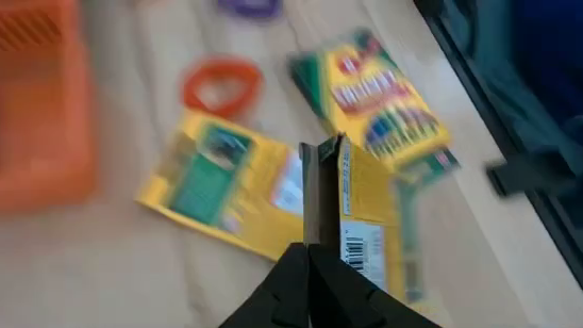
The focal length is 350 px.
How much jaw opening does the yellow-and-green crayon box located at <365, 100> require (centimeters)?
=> 10.0 centimetres
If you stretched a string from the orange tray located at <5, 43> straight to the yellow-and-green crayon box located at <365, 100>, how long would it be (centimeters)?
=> 22.4 centimetres
